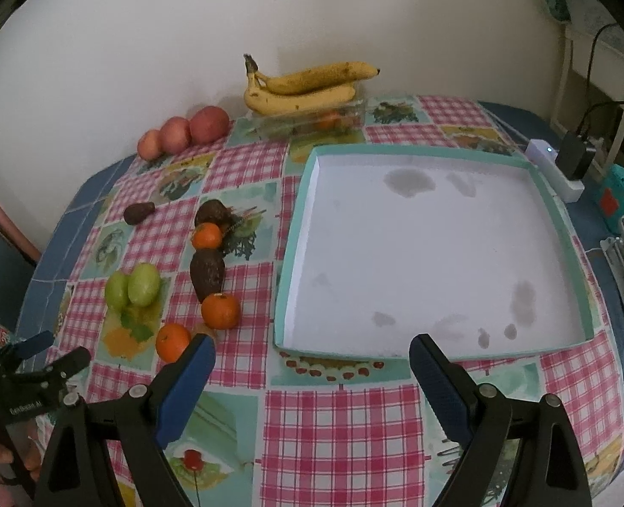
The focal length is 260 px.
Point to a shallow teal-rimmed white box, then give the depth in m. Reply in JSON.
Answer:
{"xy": [307, 177], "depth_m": 0.280}

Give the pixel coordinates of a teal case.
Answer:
[621,196]

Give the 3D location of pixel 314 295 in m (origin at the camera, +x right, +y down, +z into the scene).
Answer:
(0.002, 0.037, 0.230)

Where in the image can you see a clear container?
(312, 122)

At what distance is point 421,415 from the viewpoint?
0.156 metres

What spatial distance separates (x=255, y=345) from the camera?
21.5 centimetres

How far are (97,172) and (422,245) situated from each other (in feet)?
2.871

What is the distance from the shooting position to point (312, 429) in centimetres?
16.6

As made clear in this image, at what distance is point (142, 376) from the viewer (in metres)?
0.209

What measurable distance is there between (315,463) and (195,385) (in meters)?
0.133

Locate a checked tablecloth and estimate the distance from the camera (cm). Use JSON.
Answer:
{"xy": [337, 440], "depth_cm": 15.7}

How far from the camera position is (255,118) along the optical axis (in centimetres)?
34.5

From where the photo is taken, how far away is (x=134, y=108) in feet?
1.473

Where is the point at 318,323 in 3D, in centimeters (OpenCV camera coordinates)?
(0.6, 5.9, 21.4)

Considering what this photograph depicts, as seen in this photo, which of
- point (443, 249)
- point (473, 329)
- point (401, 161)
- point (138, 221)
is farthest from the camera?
point (138, 221)

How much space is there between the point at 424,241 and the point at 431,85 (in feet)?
1.304

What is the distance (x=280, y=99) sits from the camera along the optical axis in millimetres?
337

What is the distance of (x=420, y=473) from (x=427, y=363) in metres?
0.129

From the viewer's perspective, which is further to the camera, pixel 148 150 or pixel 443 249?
pixel 148 150

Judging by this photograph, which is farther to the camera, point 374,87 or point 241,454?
point 374,87

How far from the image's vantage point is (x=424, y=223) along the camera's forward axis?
0.820 feet

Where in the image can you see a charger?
(562, 164)
